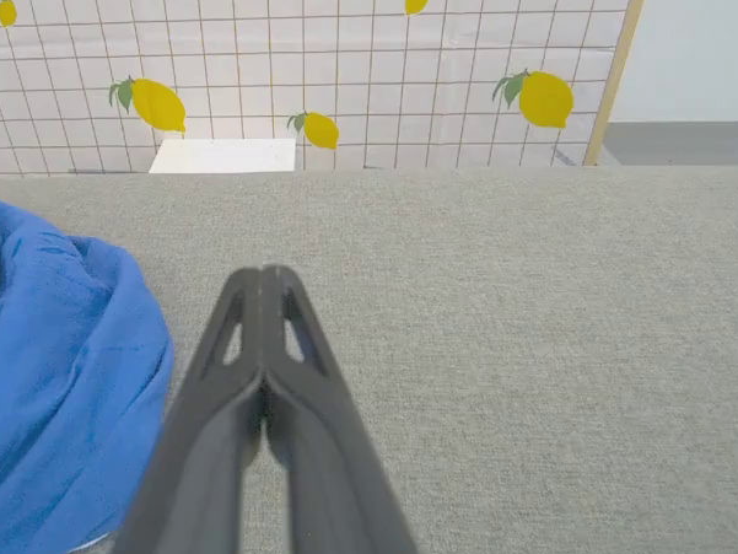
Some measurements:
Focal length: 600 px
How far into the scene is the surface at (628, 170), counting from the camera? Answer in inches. 18.9 in from the camera.
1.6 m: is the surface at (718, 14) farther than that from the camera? nope
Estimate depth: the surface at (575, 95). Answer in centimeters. Its depth is about 93.6 cm.
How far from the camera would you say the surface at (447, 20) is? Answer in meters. Roughly 0.846 m from the viewpoint.
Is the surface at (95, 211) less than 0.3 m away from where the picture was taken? nope
